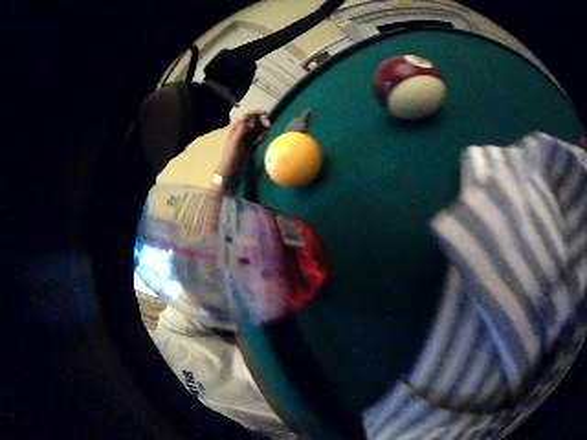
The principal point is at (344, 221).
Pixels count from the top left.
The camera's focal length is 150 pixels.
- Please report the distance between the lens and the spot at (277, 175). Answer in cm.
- Somewhere near 13.1cm.
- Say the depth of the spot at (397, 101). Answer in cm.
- The depth is 8.7cm.
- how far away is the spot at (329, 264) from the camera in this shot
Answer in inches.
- Looks like 5.3in.
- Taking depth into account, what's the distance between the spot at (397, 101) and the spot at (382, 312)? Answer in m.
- approx 0.160m
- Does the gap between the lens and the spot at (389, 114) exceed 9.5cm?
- Yes.
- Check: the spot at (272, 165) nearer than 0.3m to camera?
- Yes.
